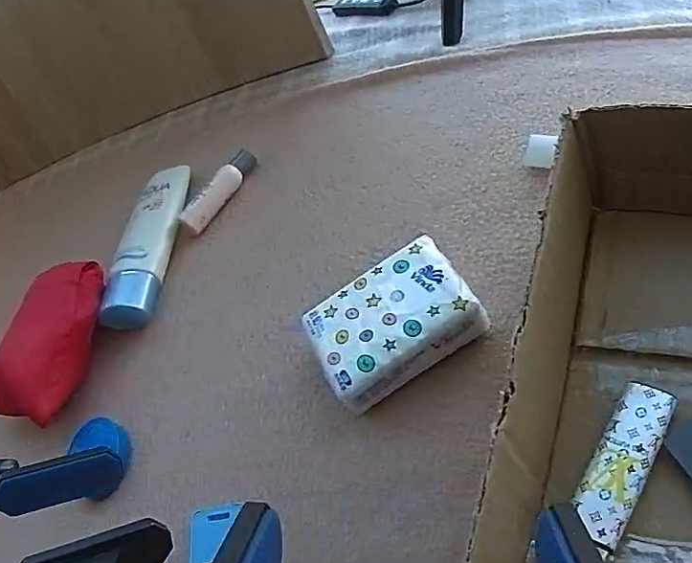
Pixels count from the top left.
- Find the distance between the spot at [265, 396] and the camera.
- 30.7 centimeters
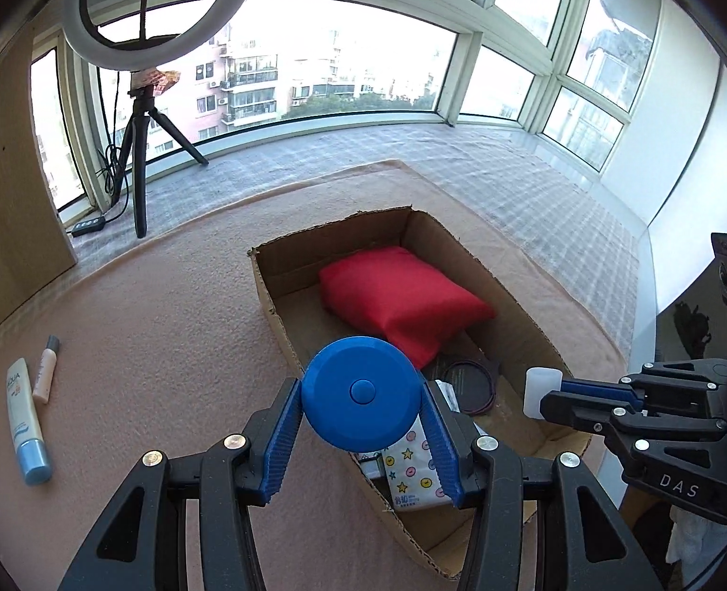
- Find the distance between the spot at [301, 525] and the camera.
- 14.9 centimeters
